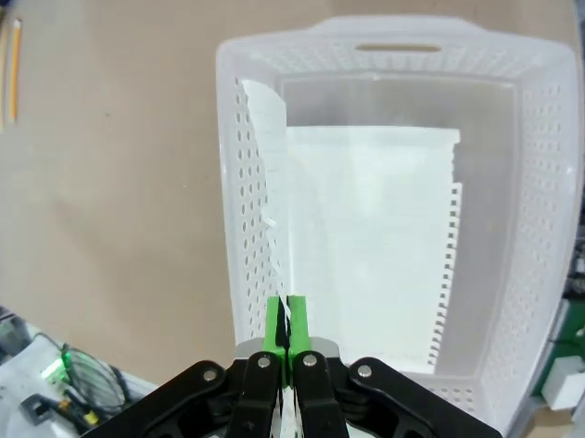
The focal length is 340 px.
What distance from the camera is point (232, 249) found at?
8.39 inches

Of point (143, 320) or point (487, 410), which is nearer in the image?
point (487, 410)

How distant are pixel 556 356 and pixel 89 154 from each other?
4.717 ft

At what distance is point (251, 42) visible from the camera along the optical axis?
0.582 feet

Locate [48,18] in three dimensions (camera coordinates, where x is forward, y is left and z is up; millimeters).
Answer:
(316, 336, 281)

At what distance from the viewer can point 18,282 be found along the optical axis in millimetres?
471

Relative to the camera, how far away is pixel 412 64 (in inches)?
7.97

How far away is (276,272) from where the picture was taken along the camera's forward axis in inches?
10.94

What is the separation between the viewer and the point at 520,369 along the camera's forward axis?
0.179 metres

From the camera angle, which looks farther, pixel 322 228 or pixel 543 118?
pixel 322 228

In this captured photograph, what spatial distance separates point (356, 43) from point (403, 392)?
17.4cm

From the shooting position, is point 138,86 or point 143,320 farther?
point 143,320

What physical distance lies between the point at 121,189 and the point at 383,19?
297 millimetres

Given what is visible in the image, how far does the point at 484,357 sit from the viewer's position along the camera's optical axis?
251mm

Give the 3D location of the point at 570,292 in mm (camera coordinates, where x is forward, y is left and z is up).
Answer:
(904, -1009, -258)

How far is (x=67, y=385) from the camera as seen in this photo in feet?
2.247

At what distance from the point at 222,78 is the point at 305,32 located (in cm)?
5.6
